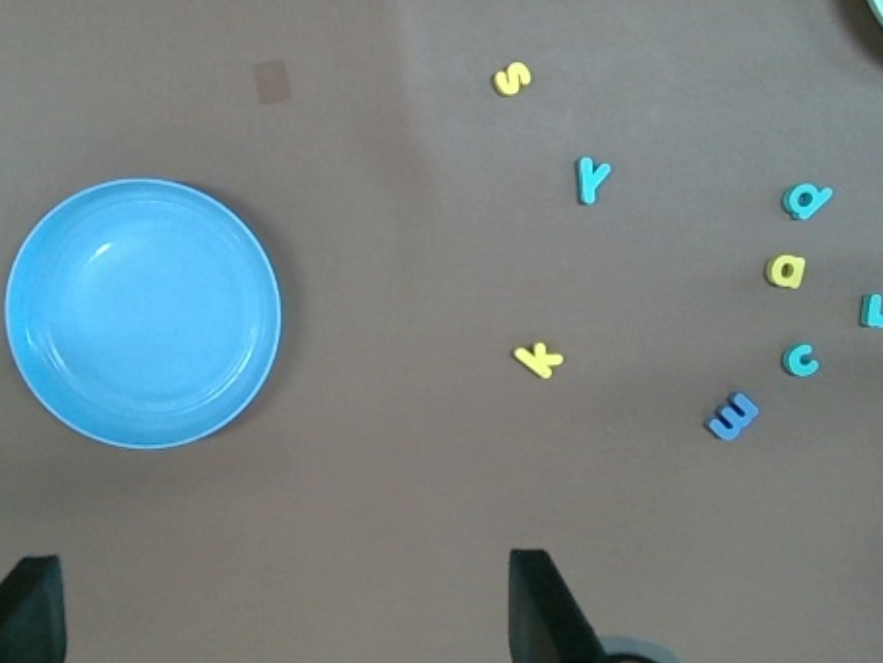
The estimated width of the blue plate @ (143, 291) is 20cm.
